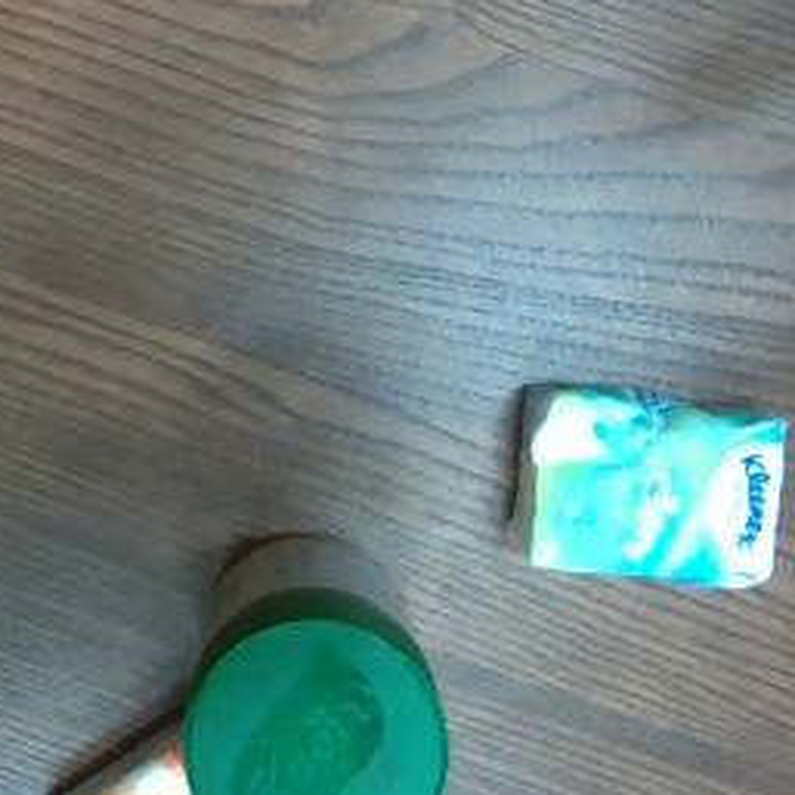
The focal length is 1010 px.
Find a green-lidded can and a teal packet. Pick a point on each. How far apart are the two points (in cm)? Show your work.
Green-lidded can: at (317, 734), depth ≈ 23.9 cm
Teal packet: at (654, 477), depth ≈ 29.4 cm
Gap across the image ≈ 11.4 cm
Depth gap = 29.4 − 23.9 = 5.5 cm
Total distance = √(gap across the image² + depth gap²) = √(11.4² + 5.5²) = 12.7 cm
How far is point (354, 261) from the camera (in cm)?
32.5
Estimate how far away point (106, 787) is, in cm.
30.8
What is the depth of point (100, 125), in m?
0.328
